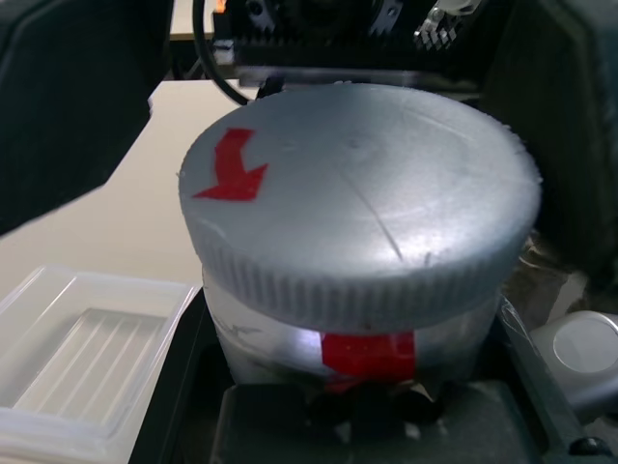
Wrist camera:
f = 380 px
From where the picture was taken, pixel (366, 196) is about 60 mm away.
The photo places pixel (447, 358) at a depth of 67 mm.
In camera coordinates, pixel (404, 236) has a depth of 55 mm.
